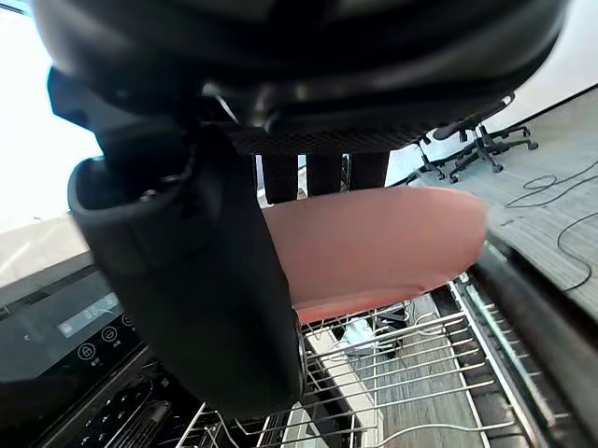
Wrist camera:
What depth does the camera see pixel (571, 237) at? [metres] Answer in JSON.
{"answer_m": 1.090}
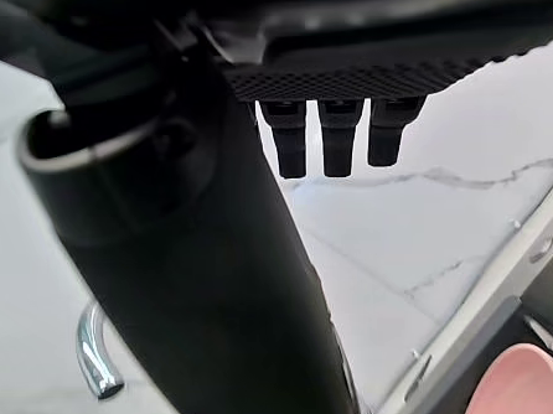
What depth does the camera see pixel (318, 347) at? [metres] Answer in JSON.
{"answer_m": 0.075}
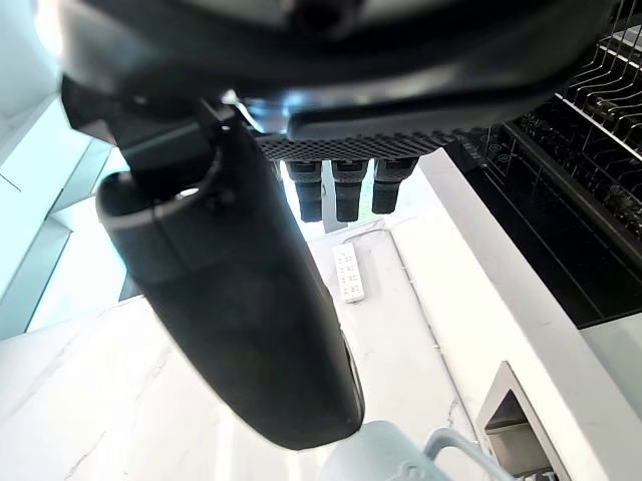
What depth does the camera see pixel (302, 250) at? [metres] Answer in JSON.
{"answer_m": 0.065}
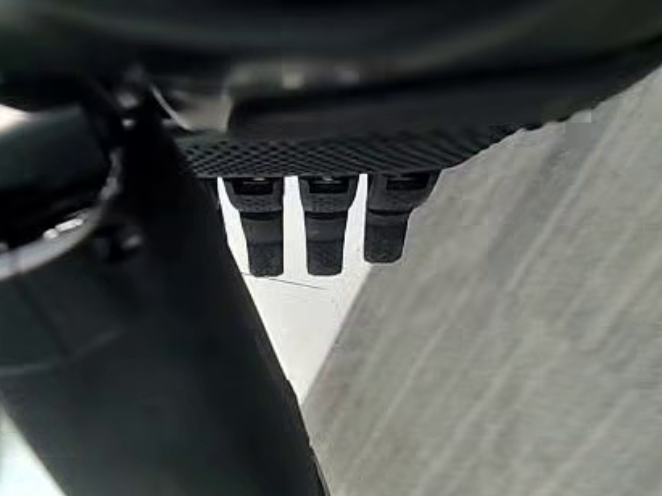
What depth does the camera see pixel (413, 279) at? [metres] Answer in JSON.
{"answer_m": 1.070}
